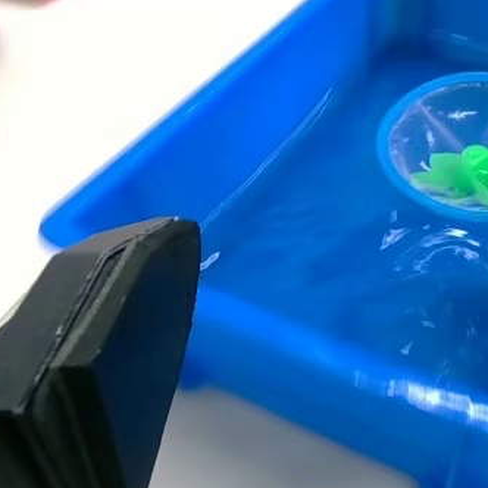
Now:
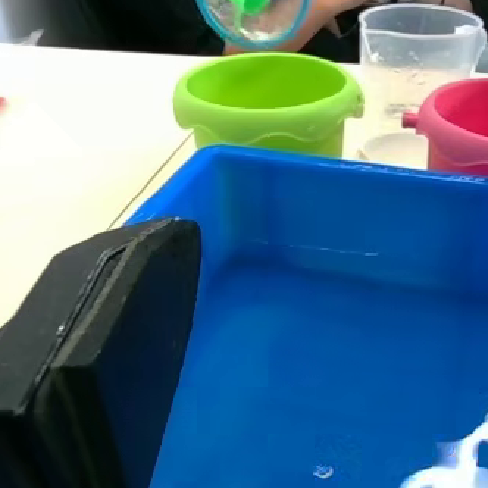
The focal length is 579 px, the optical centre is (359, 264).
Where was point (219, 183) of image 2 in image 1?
out of view
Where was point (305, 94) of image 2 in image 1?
out of view
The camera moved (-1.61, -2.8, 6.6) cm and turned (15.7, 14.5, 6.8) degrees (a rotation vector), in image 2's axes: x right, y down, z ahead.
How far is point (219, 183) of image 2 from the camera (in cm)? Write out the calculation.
Same point in image 1: out of view, so can't triangulate
Depth by eye: about 30.9 cm
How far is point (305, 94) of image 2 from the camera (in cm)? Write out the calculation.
Same point in image 1: out of view, so can't triangulate
Depth by eye: about 40.5 cm
